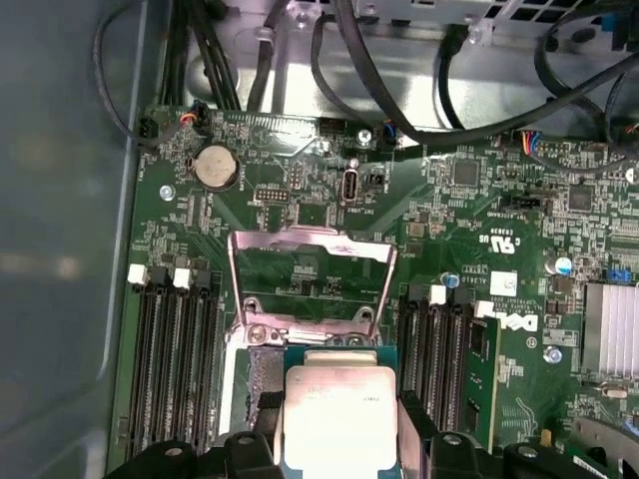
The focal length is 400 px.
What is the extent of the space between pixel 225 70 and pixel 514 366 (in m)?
0.210

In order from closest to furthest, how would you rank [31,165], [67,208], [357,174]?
[31,165], [67,208], [357,174]

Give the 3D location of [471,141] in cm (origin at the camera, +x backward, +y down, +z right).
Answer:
(-19.7, -5.1, 7.7)

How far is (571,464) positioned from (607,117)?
168 millimetres

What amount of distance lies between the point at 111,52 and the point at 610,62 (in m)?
0.252

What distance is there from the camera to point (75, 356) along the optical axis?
0.529 feet

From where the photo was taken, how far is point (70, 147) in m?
0.147

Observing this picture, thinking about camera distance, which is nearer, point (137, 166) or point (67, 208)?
point (67, 208)

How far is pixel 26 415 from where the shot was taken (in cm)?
13.6

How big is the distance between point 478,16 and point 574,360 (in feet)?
0.538

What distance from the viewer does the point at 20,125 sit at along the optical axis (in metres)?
0.122

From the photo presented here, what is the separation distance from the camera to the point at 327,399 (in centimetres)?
14.8

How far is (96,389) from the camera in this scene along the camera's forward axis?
17.8 cm

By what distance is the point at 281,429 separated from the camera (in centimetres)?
13.6

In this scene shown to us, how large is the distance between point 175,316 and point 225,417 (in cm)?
5.4

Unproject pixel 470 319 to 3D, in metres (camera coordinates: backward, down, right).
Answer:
(-0.183, 0.035, 0.071)

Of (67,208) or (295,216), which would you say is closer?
(67,208)

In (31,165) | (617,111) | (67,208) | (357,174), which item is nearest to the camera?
(31,165)

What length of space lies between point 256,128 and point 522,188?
136mm

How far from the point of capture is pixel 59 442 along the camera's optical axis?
15.6 cm

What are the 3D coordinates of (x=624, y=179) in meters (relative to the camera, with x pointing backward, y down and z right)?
(-0.196, -0.032, 0.153)

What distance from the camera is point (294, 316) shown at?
0.630ft

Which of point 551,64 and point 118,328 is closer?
point 118,328
